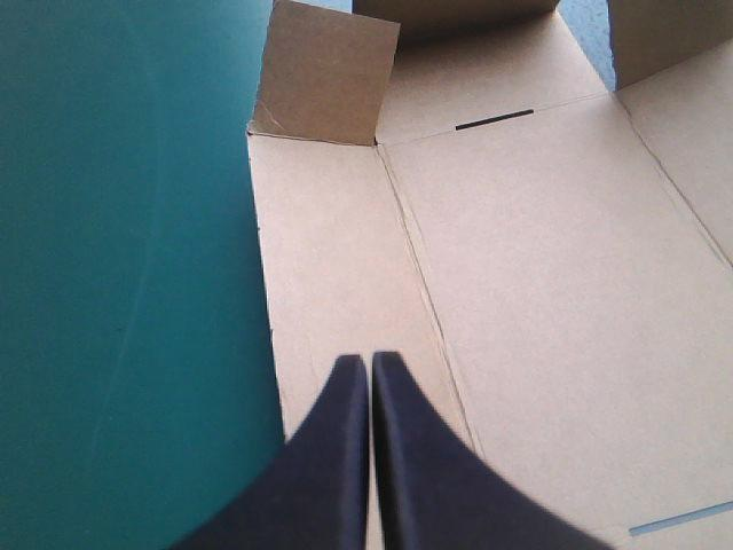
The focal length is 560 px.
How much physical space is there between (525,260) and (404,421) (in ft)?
0.904

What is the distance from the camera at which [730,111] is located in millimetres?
362

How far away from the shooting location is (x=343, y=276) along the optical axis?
1.091 ft

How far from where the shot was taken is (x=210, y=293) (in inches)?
14.08

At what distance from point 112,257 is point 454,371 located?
0.235 m

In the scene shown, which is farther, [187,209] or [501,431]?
[187,209]

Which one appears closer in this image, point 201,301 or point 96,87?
point 201,301

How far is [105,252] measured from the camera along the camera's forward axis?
15.05 inches

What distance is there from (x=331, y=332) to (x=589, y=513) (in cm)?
15.2

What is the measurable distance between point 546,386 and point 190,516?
19.7cm

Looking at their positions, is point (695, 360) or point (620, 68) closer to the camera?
point (695, 360)

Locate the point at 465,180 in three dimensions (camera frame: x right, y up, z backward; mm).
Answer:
(70, 45, -381)

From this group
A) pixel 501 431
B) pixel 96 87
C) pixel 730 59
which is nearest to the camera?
pixel 501 431

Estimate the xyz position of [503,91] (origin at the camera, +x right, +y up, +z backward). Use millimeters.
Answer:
(104, 115, -420)

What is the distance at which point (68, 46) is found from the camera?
19.77 inches

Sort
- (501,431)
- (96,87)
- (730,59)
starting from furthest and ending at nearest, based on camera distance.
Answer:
1. (96,87)
2. (730,59)
3. (501,431)

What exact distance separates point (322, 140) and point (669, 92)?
0.780 feet

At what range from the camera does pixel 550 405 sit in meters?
0.300

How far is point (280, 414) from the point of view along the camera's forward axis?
0.314m

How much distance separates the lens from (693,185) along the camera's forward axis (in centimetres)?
35.8

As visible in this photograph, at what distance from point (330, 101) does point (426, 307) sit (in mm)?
152

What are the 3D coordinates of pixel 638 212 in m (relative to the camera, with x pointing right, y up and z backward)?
(0.172, 0.021, -0.356)

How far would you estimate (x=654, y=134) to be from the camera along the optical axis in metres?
0.383
